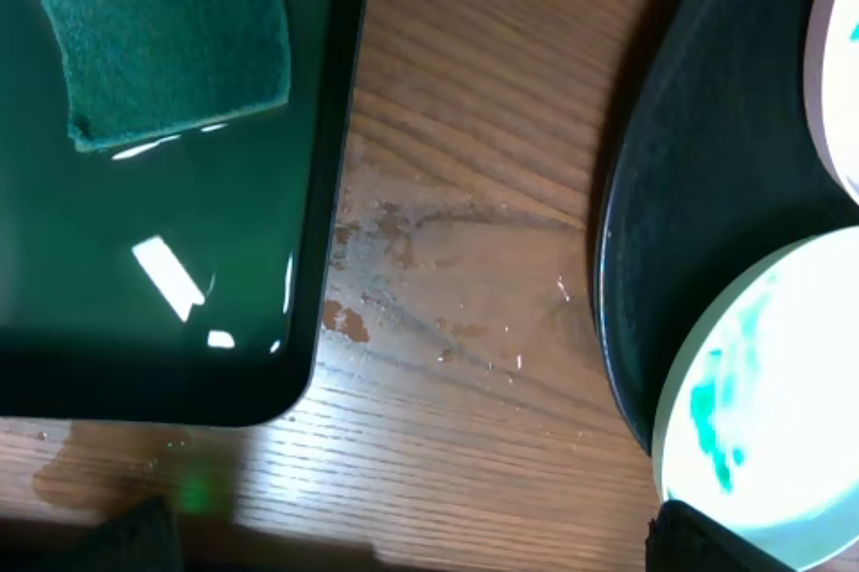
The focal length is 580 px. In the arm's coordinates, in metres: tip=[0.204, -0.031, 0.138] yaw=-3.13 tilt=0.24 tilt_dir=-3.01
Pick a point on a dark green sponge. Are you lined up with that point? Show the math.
Dark green sponge: pixel (169, 63)
Going straight down, the gripper lands at: (330, 280)
Error right in the image ≈ -0.042 m
Error up in the image ≈ 0.068 m
Image right, in the arm's axes = (cos(yaw), sin(yaw)) = (cos(-3.13), sin(-3.13)) = (-1.000, -0.012)
Image up, in the arm's axes = (-sin(yaw), cos(yaw)) = (0.012, -1.000)
Move = error right · image right + error up · image up = -0.042 · (-1.000, -0.012) + 0.068 · (0.012, -1.000) = (0.043, -0.067) m
New position = tip + move = (0.204, -0.031) + (0.043, -0.067) = (0.247, -0.098) m
Length of the move = √(0.043² + (-0.067)²) = 0.080 m
Lined up (within 0.02 m)? 0.080 ≥ 0.02, so no
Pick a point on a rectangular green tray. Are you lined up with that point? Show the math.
Rectangular green tray: pixel (52, 232)
Going straight down, the gripper lands at: (330, 280)
Error right in the image ≈ -0.092 m
Error up in the image ≈ 0.015 m
Image right, in the arm's axes = (cos(yaw), sin(yaw)) = (cos(-3.13), sin(-3.13)) = (-1.000, -0.012)
Image up, in the arm's axes = (-sin(yaw), cos(yaw)) = (0.012, -1.000)
Move = error right · image right + error up · image up = -0.092 · (-1.000, -0.012) + 0.015 · (0.012, -1.000) = (0.092, -0.014) m
New position = tip + move = (0.204, -0.031) + (0.092, -0.014) = (0.296, -0.045) m
Length of the move = √(0.092² + (-0.014)²) = 0.093 m
Lined up (within 0.02 m)? 0.093 ≥ 0.02, so no
